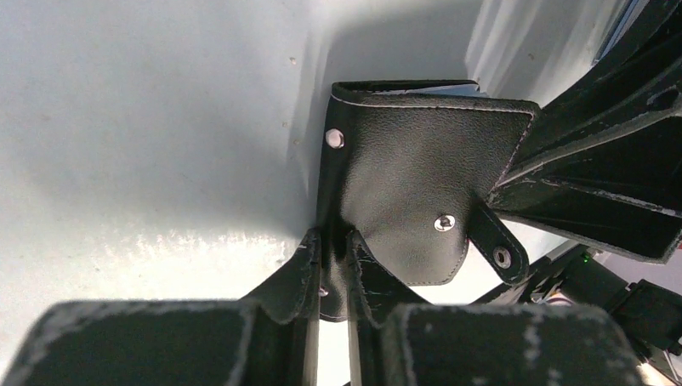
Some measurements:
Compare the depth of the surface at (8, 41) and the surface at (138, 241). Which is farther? the surface at (138, 241)
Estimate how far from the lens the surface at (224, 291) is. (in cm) 14.2 centimeters
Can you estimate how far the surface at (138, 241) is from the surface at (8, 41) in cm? 5.8 centimeters
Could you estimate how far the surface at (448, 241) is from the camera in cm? 16.3 centimeters
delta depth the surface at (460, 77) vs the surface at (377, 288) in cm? 6.3 centimeters
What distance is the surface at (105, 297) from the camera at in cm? 11.2 centimeters
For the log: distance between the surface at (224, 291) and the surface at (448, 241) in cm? 9.7 centimeters
